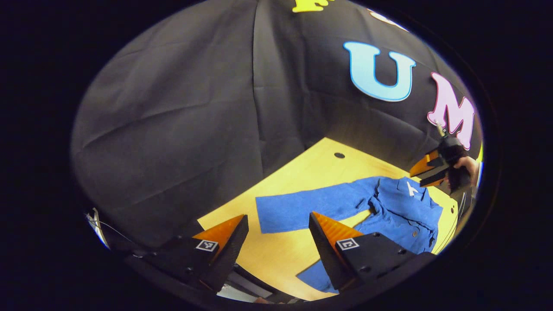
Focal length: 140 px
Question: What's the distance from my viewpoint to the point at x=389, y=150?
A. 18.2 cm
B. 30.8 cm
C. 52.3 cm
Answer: C

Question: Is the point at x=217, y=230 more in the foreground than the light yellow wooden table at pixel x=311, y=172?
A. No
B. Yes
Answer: B

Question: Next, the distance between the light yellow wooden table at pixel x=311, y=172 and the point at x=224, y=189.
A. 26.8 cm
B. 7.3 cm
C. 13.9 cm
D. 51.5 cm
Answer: D

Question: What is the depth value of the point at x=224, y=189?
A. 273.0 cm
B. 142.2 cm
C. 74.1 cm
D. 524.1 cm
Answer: C

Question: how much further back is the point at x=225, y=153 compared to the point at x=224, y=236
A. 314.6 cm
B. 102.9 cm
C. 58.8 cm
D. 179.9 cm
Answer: C

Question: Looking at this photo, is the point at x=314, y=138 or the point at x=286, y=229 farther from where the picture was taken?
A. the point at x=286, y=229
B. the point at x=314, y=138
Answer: B

